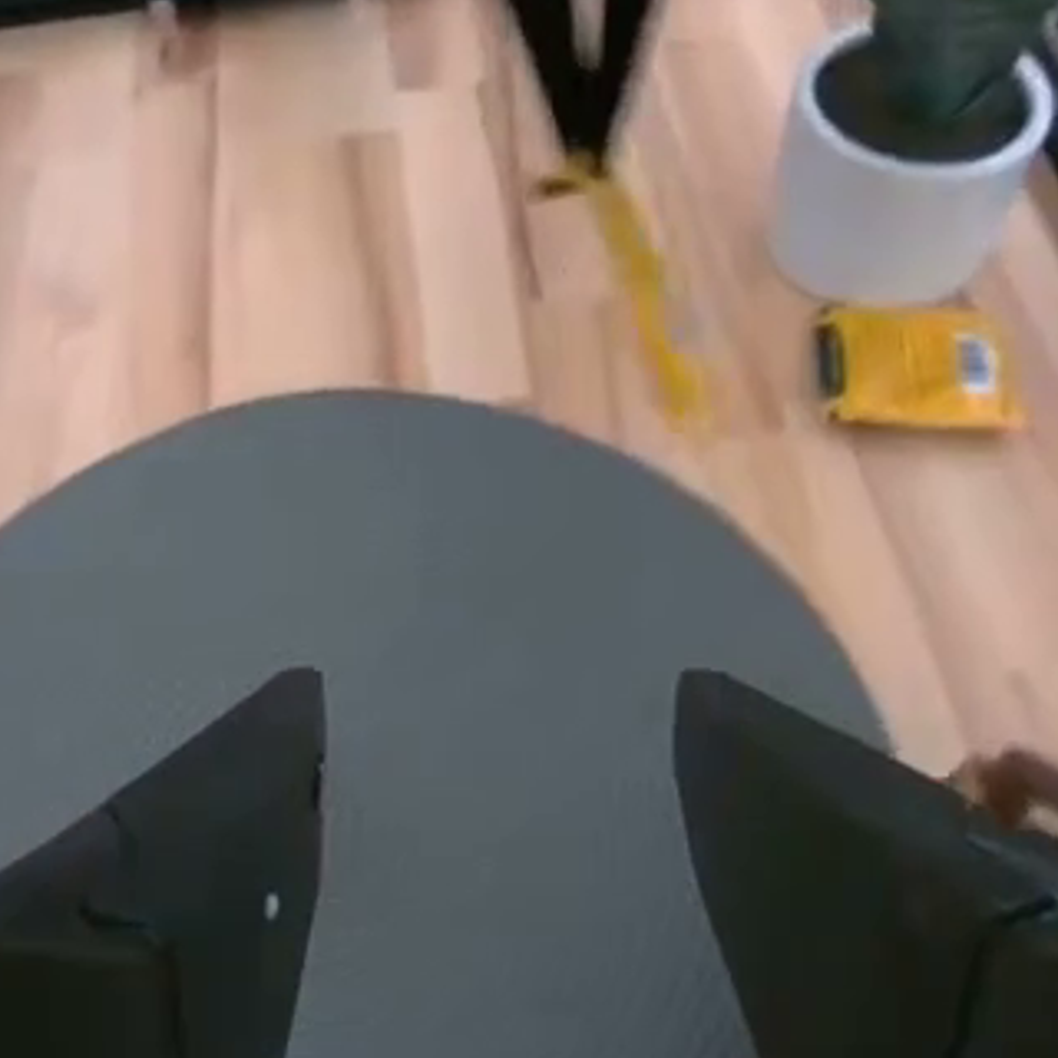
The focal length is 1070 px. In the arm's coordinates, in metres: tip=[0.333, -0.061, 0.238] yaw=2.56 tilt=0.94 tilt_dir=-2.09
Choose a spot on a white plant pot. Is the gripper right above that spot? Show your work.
White plant pot: at (914, 170)
Spot straight below the gripper: (523, 1050)
Error right in the image ~ 0.160 m
Error up in the image ~ 0.280 m
Image right, in the arm's axes = (cos(yaw), sin(yaw)) = (cos(2.56), sin(2.56)) = (-0.836, 0.549)
Image up, in the arm's axes = (-sin(yaw), cos(yaw)) = (-0.549, -0.836)
Move = error right * image right + error up * image up = 0.160 * (-0.836, 0.549) + 0.280 * (-0.549, -0.836) = (-0.287, -0.146) m
Target = tip + move = (0.333, -0.061) + (-0.287, -0.146) = (0.046, -0.207) m
Length of the move = sqrt((-0.287)**2 + (-0.146)**2) = 0.322 m
Lined up (within 0.02 m)? 0.322 >= 0.02, so no
